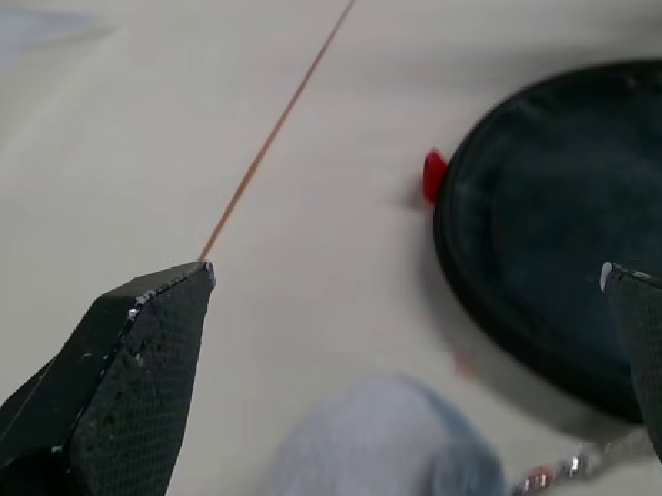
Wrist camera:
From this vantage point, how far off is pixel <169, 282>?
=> 8.5cm
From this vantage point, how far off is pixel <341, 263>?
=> 24.6cm
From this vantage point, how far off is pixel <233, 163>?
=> 30.6cm
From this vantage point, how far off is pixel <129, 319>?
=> 7.2cm
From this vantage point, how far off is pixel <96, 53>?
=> 42.2cm
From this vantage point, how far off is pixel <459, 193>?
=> 24.5cm
